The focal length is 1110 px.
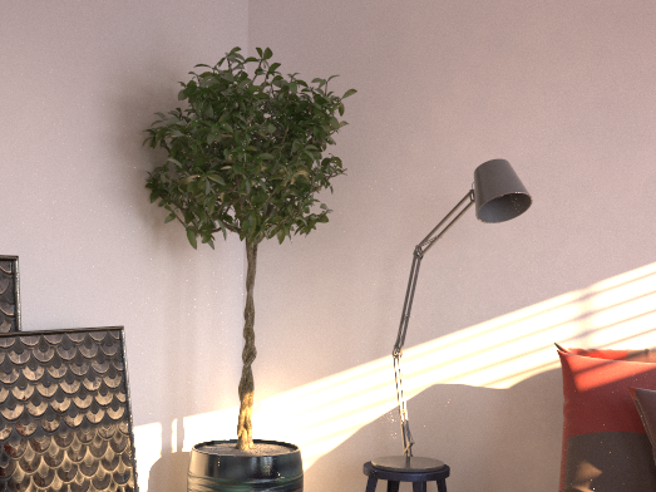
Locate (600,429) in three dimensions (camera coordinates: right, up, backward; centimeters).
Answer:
(86, -58, -344)

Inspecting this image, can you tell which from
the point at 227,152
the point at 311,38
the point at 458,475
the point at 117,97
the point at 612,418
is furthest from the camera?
the point at 311,38

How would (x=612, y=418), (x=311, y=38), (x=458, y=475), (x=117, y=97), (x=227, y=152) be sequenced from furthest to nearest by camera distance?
(x=311, y=38)
(x=458, y=475)
(x=117, y=97)
(x=227, y=152)
(x=612, y=418)

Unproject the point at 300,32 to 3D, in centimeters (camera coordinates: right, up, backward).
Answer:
(-11, 88, -476)

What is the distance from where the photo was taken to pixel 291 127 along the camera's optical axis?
4.05m

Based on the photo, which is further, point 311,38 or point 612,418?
point 311,38

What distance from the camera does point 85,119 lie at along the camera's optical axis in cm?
391

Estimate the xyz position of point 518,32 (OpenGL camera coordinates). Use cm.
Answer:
(73, 82, -434)

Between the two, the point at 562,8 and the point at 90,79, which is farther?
the point at 562,8

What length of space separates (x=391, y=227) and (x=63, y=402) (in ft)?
5.28

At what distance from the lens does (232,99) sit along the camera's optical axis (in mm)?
3856

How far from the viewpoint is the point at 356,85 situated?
4.64 metres

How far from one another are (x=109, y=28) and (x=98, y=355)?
1169 millimetres

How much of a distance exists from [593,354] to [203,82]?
5.44 feet

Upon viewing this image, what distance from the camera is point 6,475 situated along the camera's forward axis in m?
3.25

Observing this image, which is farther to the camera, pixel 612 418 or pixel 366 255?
pixel 366 255

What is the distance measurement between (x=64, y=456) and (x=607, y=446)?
5.59 ft

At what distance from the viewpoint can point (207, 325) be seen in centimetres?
460

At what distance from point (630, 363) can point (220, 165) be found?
1597 mm

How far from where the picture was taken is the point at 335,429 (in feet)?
15.2

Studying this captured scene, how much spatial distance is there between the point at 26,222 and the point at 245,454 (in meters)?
1.16

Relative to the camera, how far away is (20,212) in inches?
143

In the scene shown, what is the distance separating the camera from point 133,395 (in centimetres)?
415
